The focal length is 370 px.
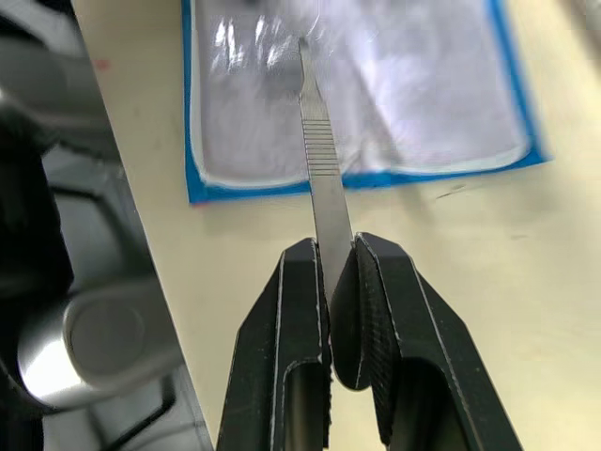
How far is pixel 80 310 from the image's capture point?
0.296m

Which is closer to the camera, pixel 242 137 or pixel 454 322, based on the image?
pixel 454 322

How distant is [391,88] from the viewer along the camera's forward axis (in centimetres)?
19.6

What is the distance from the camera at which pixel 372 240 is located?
3.29 inches

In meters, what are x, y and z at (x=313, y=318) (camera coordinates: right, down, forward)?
(0.002, 0.016, 0.064)

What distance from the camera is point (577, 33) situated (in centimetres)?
20.9

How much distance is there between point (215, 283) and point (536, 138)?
18.6 cm

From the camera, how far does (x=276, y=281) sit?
0.073 meters

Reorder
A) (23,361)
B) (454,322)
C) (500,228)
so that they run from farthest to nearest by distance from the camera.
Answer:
1. (23,361)
2. (500,228)
3. (454,322)

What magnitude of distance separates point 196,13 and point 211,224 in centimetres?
12.0

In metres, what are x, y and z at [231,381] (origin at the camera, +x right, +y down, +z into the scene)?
(-0.011, 0.025, 0.058)

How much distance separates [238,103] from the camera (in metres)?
0.194

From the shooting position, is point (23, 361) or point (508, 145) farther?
point (23, 361)

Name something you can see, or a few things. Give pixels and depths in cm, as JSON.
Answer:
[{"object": "slim instrument", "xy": [320, 178], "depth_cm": 10.2}]

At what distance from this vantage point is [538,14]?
0.212 metres

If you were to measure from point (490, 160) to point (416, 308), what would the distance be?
0.152 metres

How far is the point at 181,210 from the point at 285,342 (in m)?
0.142

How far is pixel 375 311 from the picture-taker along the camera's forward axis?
0.071 m
